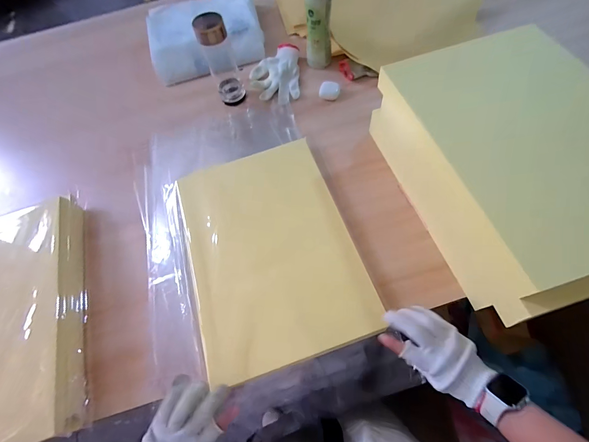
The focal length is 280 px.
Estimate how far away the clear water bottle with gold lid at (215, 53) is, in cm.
64.3
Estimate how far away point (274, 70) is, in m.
0.709
